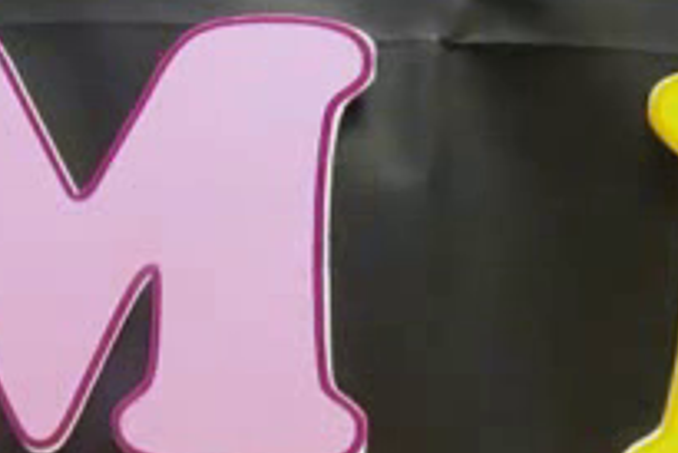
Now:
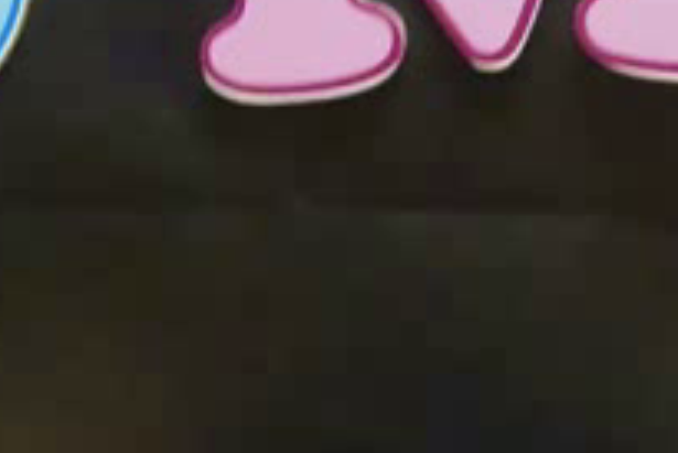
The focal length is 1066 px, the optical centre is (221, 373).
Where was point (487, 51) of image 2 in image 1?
[37, 438]
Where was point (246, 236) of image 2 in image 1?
out of view
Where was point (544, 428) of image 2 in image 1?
out of view
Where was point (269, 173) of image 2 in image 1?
out of view
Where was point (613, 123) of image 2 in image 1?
out of view
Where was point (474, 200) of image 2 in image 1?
out of view
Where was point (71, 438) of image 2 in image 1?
out of view
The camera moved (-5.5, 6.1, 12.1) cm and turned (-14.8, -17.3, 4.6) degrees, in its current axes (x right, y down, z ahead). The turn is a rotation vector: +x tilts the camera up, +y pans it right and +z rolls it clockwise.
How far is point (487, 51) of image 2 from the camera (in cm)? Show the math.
Match in image 1: (37, 438)
Lens distortion: too large to triangulate
Estimated depth ≈ 50.9 cm
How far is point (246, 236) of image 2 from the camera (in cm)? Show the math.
Match in image 1: out of view, so can't triangulate
Estimated depth ≈ 61.0 cm
